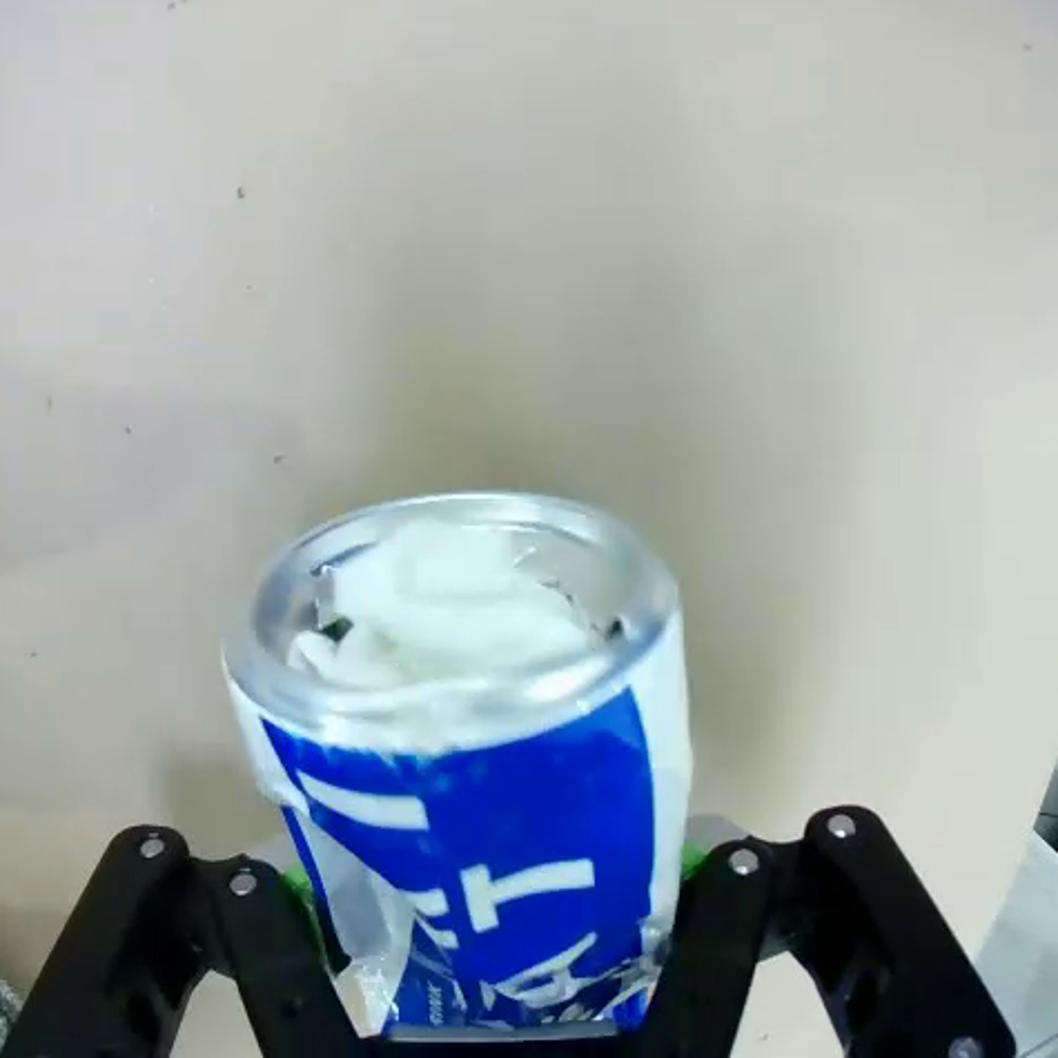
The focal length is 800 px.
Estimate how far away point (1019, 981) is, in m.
1.079
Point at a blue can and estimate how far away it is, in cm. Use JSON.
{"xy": [484, 823], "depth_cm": 8.2}
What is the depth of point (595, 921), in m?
0.089
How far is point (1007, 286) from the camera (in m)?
0.148
